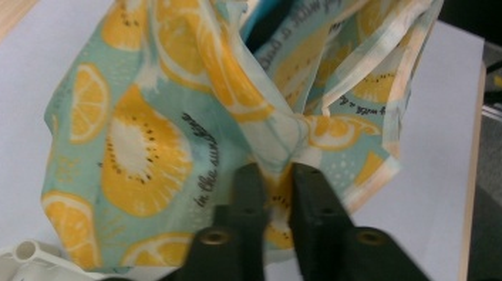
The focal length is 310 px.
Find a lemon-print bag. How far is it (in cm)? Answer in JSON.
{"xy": [175, 108], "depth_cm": 12.1}
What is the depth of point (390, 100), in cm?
11.9
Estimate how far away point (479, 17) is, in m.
1.13
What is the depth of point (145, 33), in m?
0.12
